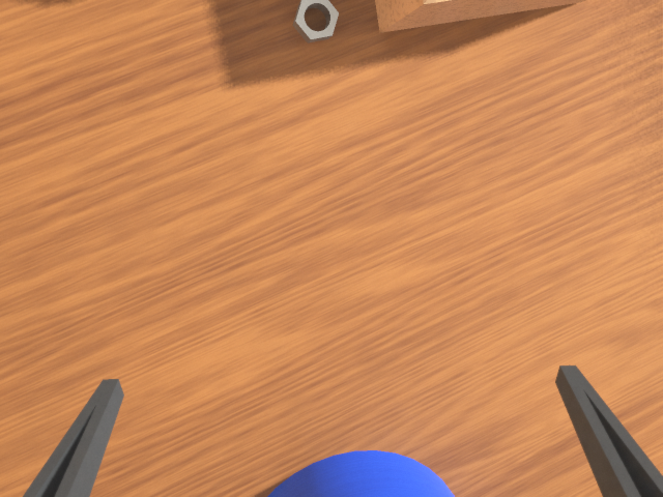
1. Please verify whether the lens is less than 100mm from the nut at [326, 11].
no
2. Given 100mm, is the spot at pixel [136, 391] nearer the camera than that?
no
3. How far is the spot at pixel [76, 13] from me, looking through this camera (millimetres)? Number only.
175
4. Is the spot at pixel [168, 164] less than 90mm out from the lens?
no
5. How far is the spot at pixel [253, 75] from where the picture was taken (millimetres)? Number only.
189
